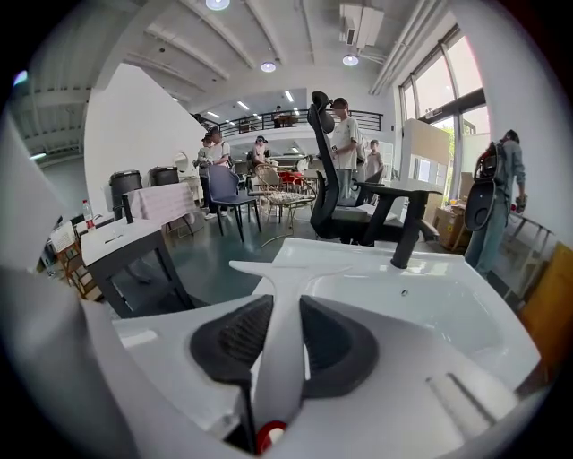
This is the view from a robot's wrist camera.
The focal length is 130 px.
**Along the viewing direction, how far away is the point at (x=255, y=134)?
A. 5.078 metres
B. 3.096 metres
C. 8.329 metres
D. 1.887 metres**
A.

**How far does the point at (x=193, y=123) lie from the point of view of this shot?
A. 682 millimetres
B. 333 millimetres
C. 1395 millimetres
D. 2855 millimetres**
D.

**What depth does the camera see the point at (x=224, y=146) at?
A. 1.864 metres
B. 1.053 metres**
A.

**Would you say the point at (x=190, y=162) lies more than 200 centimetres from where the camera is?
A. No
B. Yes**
B.

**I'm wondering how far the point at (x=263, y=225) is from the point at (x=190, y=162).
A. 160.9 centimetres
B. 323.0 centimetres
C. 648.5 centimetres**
B.

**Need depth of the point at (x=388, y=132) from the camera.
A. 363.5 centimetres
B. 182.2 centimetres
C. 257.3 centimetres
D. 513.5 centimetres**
A.

